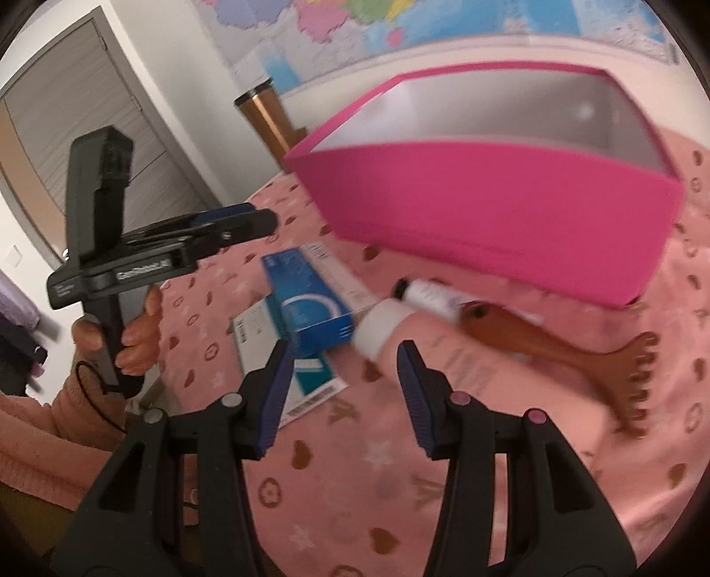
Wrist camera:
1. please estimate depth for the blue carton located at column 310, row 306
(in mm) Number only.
179
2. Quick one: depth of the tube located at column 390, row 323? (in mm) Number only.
157
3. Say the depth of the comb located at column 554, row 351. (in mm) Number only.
110
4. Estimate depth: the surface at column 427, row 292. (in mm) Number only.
172
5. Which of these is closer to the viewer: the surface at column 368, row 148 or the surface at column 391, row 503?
surface at column 391, row 503
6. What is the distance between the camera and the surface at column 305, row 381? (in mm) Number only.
167
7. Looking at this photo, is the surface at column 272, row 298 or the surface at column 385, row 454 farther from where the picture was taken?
surface at column 272, row 298
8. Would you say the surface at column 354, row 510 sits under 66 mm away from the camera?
No.
